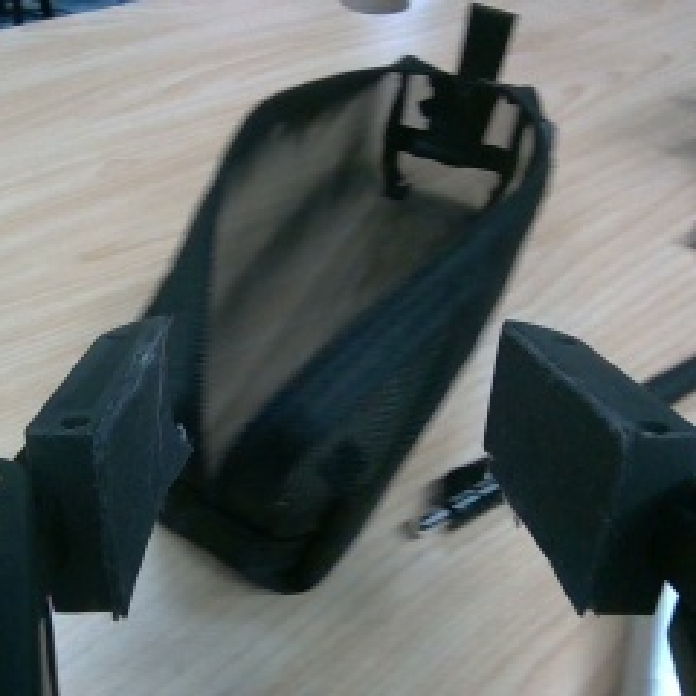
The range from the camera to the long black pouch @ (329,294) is 25.2 centimetres.
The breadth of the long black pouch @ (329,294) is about 7.9 centimetres.
